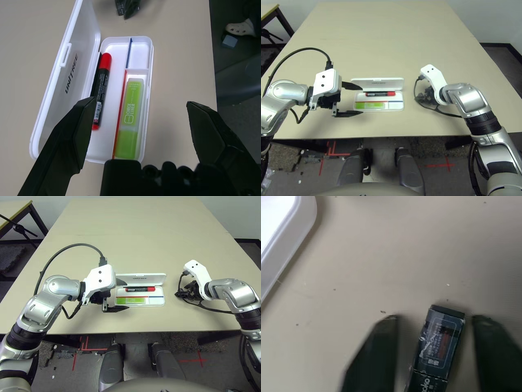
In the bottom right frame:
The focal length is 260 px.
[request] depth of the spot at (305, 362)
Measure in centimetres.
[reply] ~12.2 centimetres.
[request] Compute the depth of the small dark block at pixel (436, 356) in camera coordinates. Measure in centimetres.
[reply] ~10.8 centimetres.
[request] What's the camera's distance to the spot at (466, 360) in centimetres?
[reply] ~11.8 centimetres.
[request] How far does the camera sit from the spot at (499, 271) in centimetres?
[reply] ~11.6 centimetres.
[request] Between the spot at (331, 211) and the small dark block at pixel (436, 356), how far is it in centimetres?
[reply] ~8.2 centimetres.
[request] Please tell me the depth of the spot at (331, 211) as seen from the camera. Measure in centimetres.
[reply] ~12.8 centimetres.
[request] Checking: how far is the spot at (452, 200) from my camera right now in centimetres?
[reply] ~12.1 centimetres.
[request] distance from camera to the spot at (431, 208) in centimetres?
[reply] ~12.2 centimetres.
